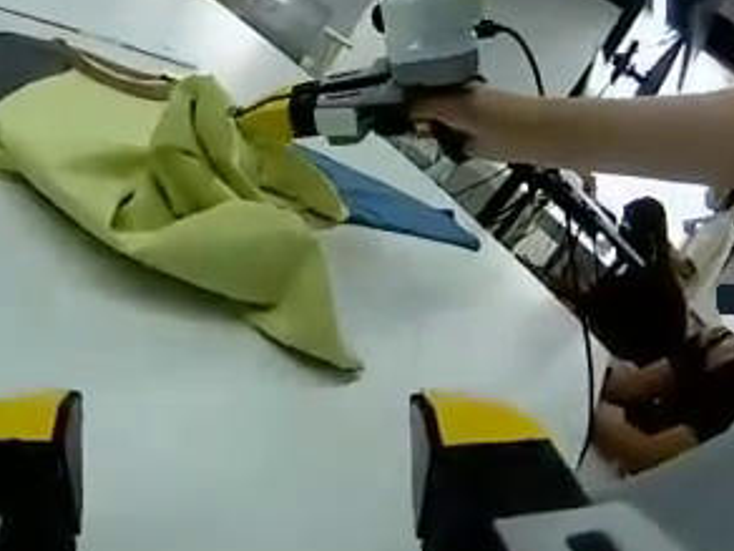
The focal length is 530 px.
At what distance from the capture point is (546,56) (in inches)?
175.91

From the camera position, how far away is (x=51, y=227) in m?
0.209

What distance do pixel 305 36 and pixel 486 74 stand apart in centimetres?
248.3

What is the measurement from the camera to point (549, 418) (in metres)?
0.413

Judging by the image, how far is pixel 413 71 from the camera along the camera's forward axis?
0.338 metres

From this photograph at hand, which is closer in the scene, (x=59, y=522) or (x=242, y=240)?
(x=59, y=522)

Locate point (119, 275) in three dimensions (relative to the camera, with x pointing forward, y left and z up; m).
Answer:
(0.221, 0.110, -0.003)

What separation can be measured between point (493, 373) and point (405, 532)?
21.3cm

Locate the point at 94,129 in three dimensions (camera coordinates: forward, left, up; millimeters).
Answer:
(283, 165, 86)

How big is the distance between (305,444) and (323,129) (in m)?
0.229

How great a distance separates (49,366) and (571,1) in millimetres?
5321

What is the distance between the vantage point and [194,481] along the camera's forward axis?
0.558ft

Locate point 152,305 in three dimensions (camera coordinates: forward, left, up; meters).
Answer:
(0.222, 0.094, -0.015)

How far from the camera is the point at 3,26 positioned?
1.052ft

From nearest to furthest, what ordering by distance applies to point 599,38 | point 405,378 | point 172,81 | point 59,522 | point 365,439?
point 59,522 → point 365,439 → point 405,378 → point 172,81 → point 599,38

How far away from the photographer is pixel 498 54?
4596 millimetres

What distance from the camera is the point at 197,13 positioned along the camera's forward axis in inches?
33.48

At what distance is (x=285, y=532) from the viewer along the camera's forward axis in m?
0.178

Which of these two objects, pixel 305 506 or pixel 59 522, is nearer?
pixel 59 522

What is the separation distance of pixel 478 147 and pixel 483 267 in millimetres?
291

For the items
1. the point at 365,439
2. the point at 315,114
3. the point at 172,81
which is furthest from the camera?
the point at 172,81

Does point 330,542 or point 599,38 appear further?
point 599,38

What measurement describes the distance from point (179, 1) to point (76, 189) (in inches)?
32.47
